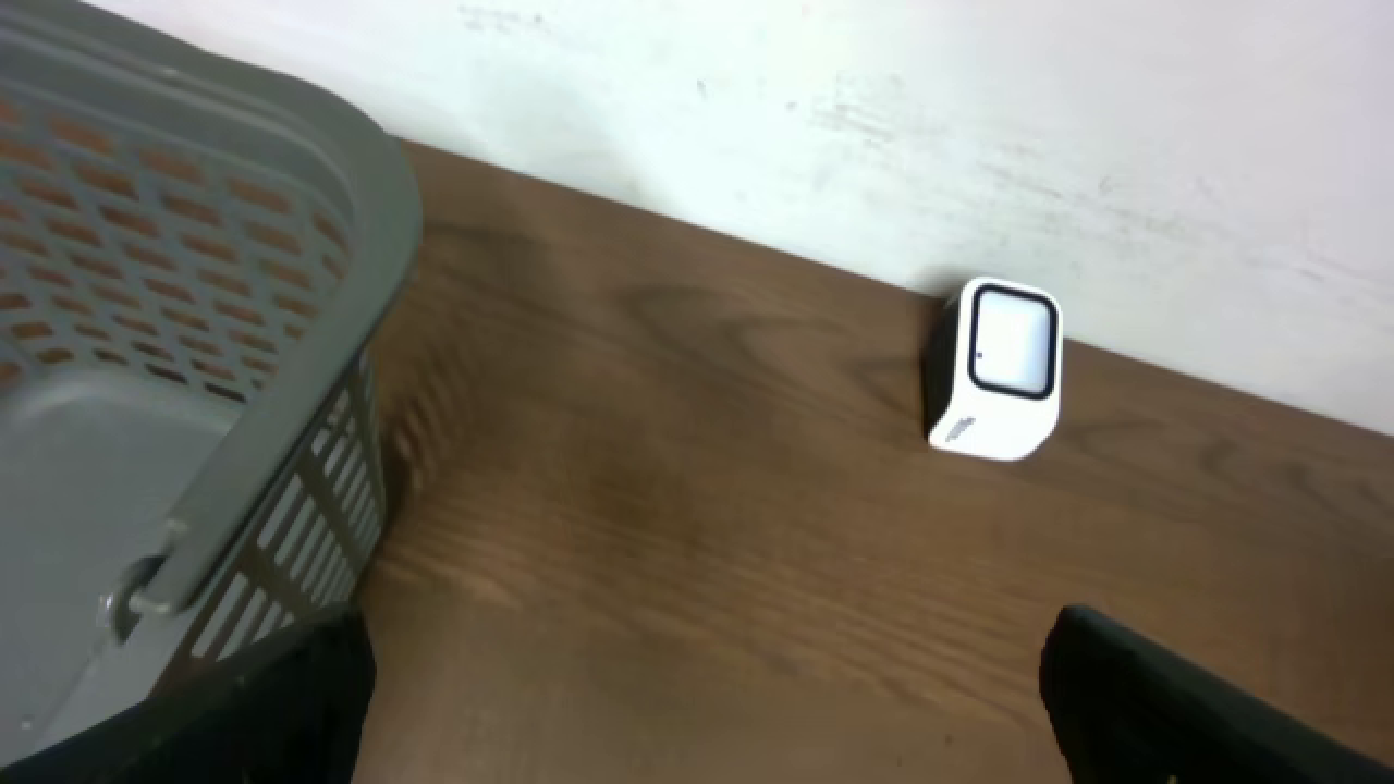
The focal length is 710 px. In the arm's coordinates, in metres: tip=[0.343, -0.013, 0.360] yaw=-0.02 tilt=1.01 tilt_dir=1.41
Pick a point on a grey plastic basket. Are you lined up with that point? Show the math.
Grey plastic basket: at (210, 207)
Spot straight below the gripper: (548, 770)
Error right in the image ≈ -0.185 m
Error up in the image ≈ 0.209 m
Image right, in the arm's axes = (cos(yaw), sin(yaw)) = (cos(-0.02), sin(-0.02)) = (1.000, -0.020)
Image up, in the arm's axes = (-sin(yaw), cos(yaw)) = (0.020, 1.000)
Move = error right * image right + error up * image up = -0.185 * (1.000, -0.020) + 0.209 * (0.020, 1.000) = (-0.181, 0.213) m
Target = tip + move = (0.343, -0.013) + (-0.181, 0.213) = (0.162, 0.200) m
Length of the move = sqrt((-0.181)^2 + 0.213^2) = 0.280 m
Lined up (within 0.02 m)? 0.280 >= 0.02, so no
